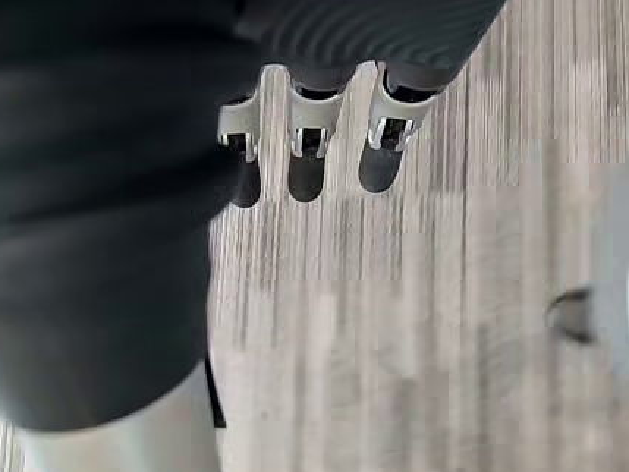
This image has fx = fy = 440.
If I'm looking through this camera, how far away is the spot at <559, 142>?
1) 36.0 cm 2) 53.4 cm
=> 2) 53.4 cm
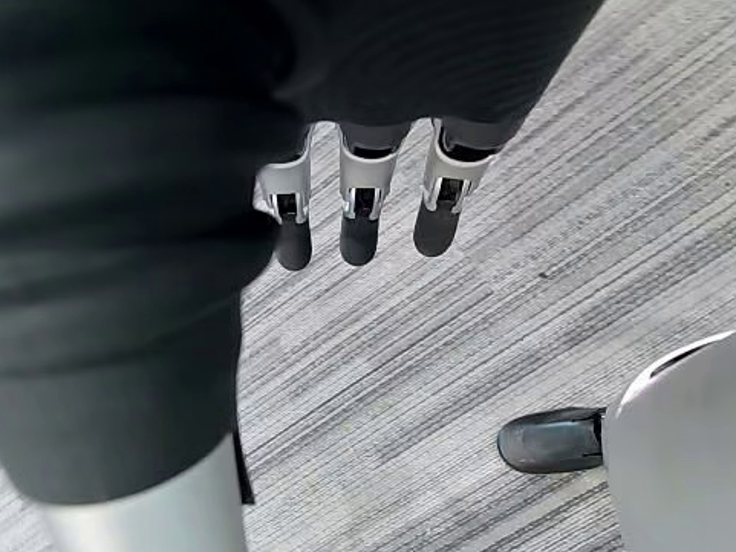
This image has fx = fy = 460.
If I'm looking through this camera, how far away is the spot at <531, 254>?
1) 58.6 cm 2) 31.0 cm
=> 1) 58.6 cm
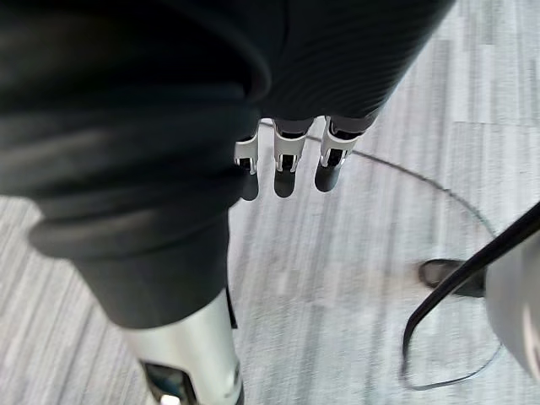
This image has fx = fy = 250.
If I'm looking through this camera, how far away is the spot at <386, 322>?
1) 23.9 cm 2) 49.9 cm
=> 2) 49.9 cm
